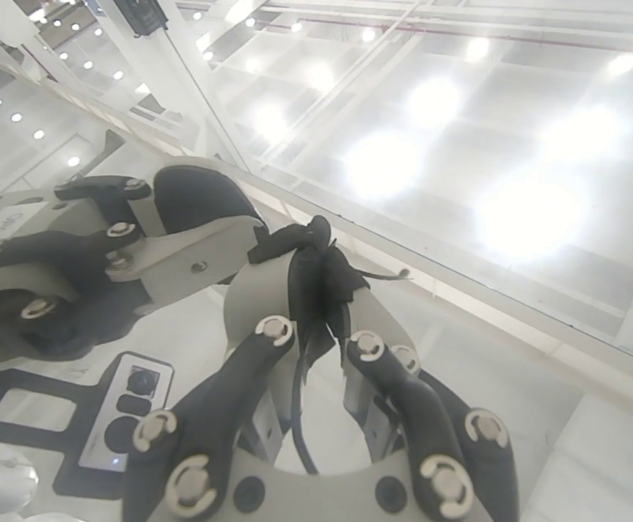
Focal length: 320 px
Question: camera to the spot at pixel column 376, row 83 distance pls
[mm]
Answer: 3824 mm

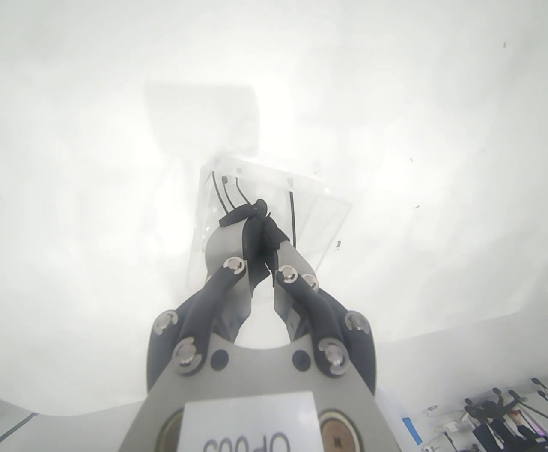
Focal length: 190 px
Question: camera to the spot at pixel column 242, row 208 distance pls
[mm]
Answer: 127 mm

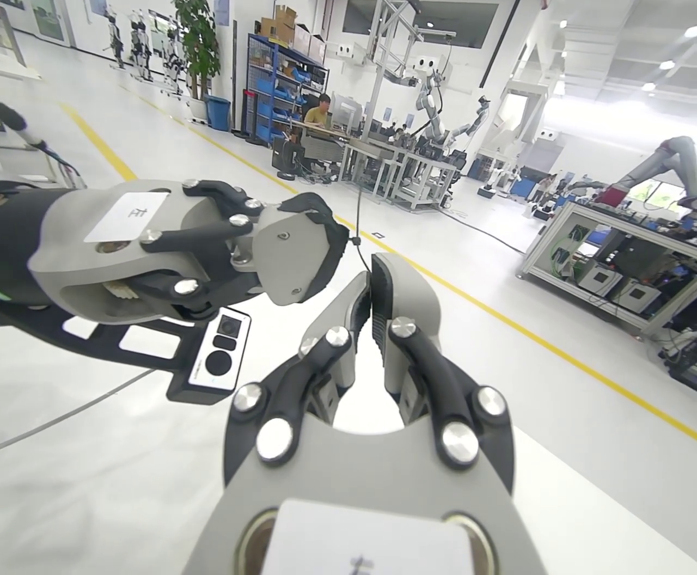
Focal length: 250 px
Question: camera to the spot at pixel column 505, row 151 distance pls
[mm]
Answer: 5874 mm

